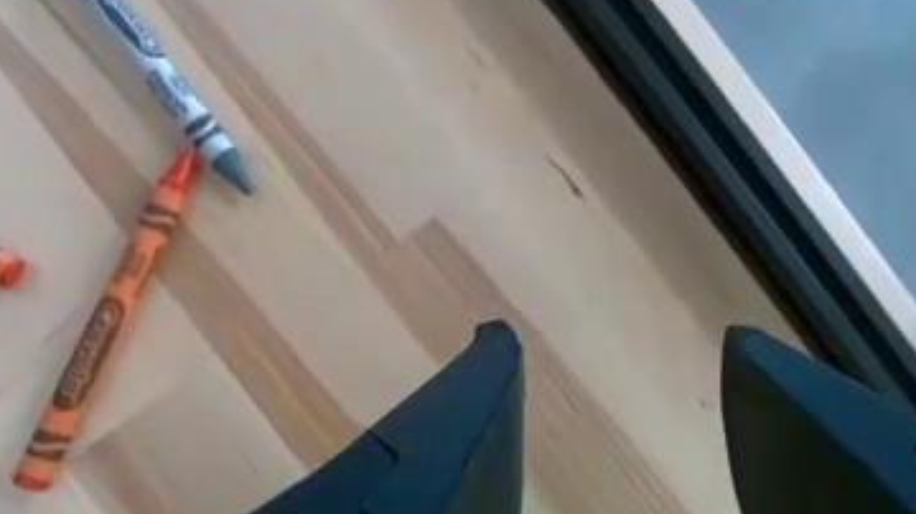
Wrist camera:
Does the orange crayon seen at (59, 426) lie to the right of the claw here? No.
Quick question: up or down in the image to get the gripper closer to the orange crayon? Down.
